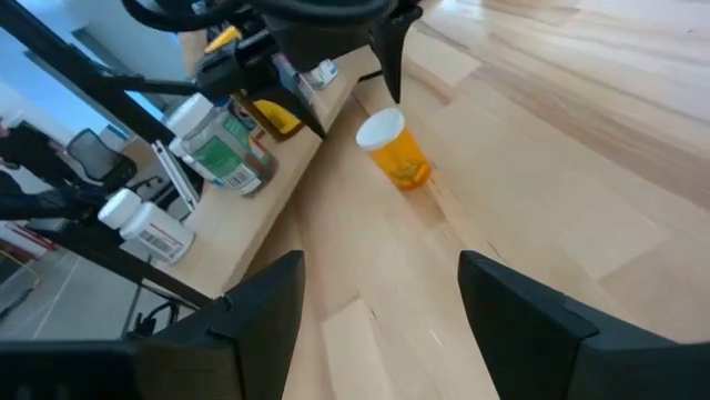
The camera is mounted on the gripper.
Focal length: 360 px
Measured from the fingertips, the round white cap at (x=122, y=206) is 38.0 centimetres away.
